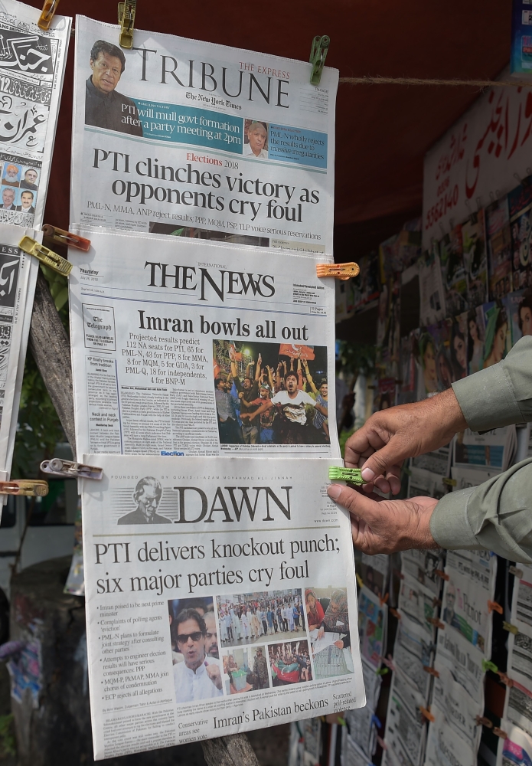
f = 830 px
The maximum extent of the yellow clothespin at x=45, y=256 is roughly 7.7cm.
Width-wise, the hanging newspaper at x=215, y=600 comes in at 36.9cm.
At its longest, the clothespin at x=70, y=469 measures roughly 8.0cm.
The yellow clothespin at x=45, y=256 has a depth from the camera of 109.5cm.
